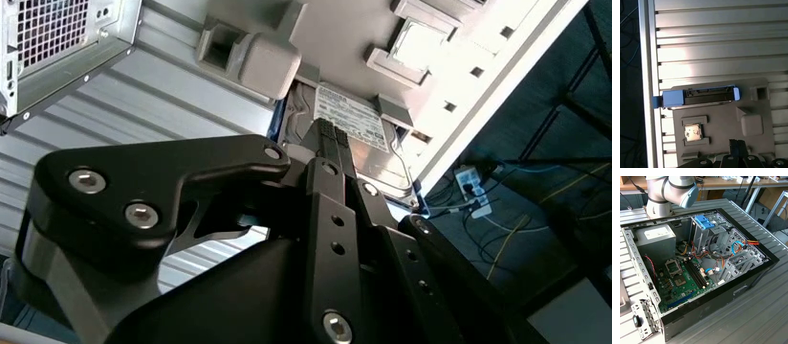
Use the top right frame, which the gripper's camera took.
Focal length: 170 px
<question>I need the width of the small square processor chip at x=692, y=132. Give it in inches. Answer in JSON.</question>
<answer>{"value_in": 1.4}</answer>
<question>Range to the disk at x=698, y=97, in inches? Answer in JSON.</question>
<answer>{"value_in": 8.6}</answer>
<question>Which of the rounded grey block at x=752, y=125 and the small square processor chip at x=692, y=132 is at the greater distance from the camera? Answer in JSON.</question>
<answer>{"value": "small square processor chip"}</answer>
